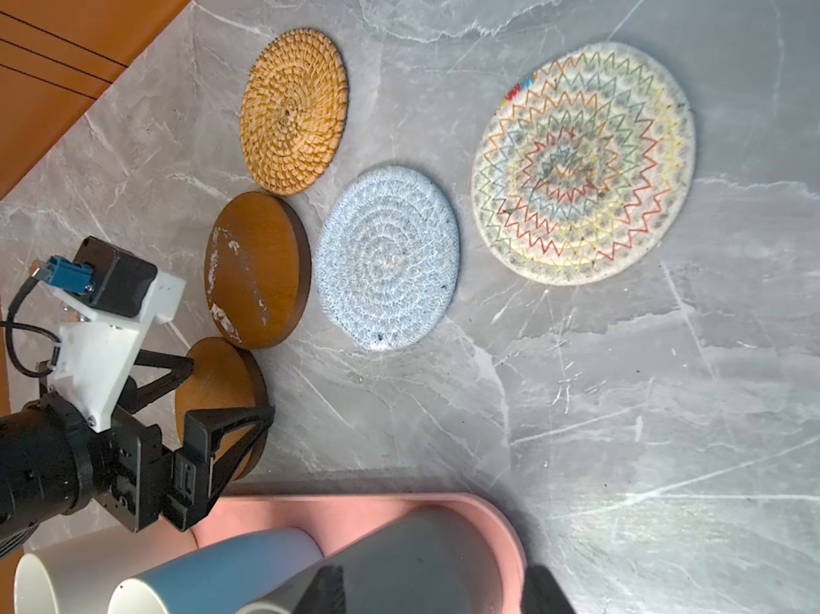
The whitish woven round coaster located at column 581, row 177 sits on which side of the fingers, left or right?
right
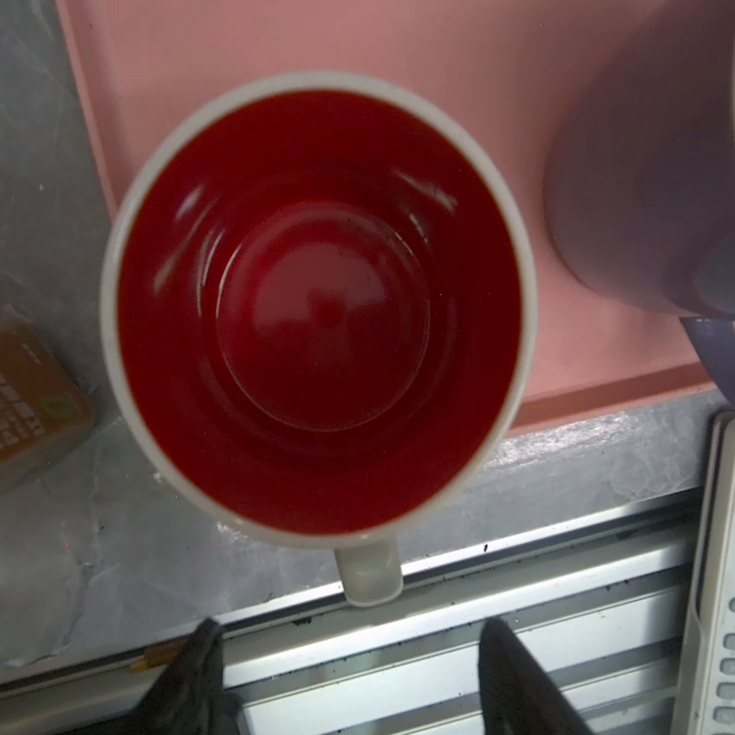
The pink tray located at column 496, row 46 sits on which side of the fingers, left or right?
right
